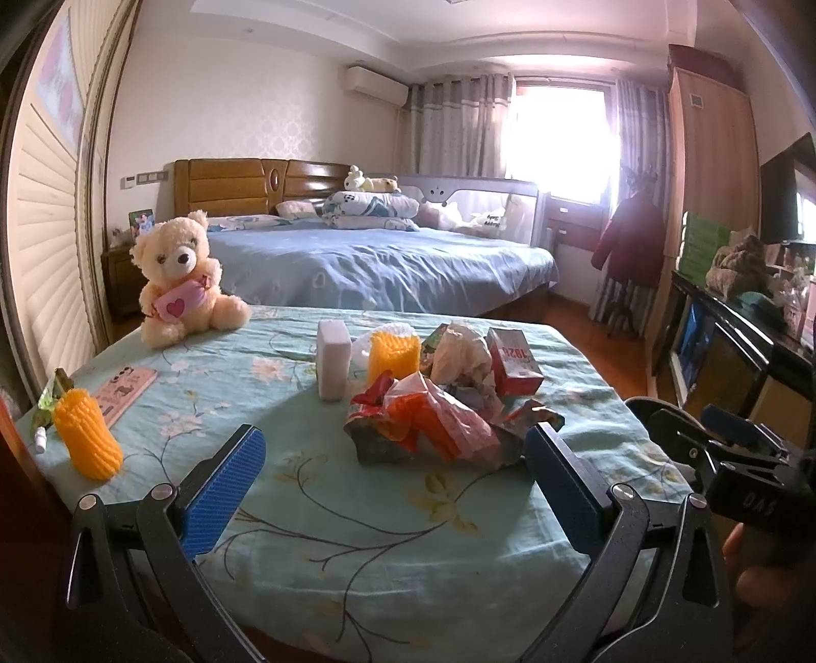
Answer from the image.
**If the plush bear is pushed straight away from the white rectangular block at pixel (x=334, y=365), which way does the plush bear slide in the image, right or left?**
Left.

**Starting at the plush bear in the picture, which direction, left or right, leads horizontally to the white rectangular block at pixel (x=334, y=365)?**
Right.

